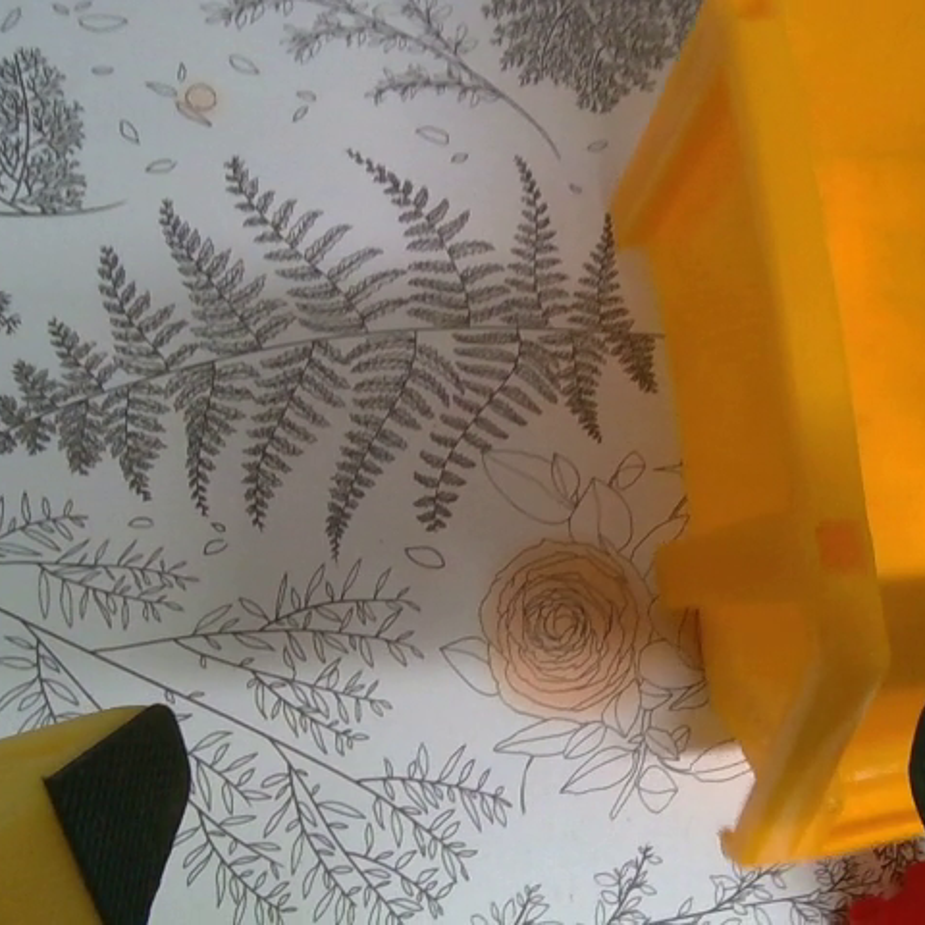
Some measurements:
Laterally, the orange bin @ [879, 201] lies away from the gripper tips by 9.5 centimetres to the right.
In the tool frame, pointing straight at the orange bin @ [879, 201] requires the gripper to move up.
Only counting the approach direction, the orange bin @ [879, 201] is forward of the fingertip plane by 15.2 centimetres.
